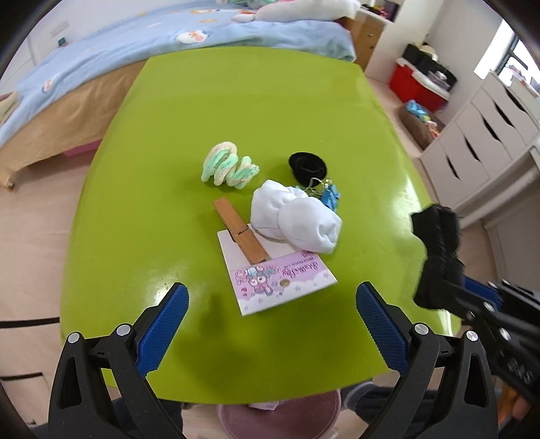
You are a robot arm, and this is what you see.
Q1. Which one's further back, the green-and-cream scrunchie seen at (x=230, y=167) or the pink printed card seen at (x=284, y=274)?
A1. the green-and-cream scrunchie

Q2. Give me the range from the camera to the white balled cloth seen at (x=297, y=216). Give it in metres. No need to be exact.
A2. ~0.13 m

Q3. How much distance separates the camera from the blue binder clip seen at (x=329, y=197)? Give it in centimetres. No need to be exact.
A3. ~18 cm

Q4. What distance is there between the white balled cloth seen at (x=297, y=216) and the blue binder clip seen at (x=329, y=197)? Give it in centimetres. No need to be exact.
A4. ~6 cm

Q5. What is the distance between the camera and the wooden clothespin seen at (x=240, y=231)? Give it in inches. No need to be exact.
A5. ~6 in

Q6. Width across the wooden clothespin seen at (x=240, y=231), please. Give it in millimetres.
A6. ~15 mm

